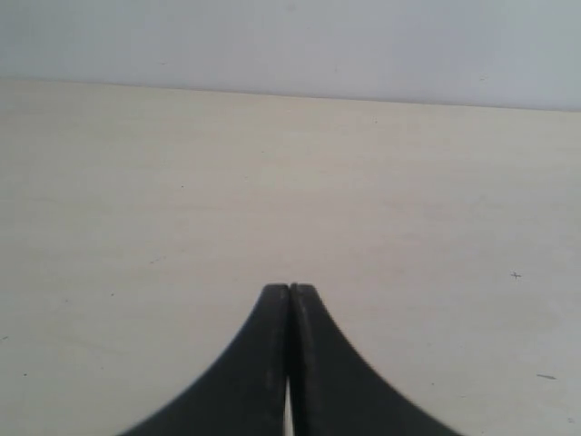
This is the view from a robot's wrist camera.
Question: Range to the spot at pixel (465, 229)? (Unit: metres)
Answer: 0.46

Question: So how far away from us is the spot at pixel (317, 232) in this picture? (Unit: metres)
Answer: 0.42

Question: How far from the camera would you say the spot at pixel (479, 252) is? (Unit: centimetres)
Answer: 43

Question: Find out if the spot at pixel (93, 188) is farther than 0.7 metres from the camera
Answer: no

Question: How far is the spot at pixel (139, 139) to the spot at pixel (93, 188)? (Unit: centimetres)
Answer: 11

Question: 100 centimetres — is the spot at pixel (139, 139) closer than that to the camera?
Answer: yes

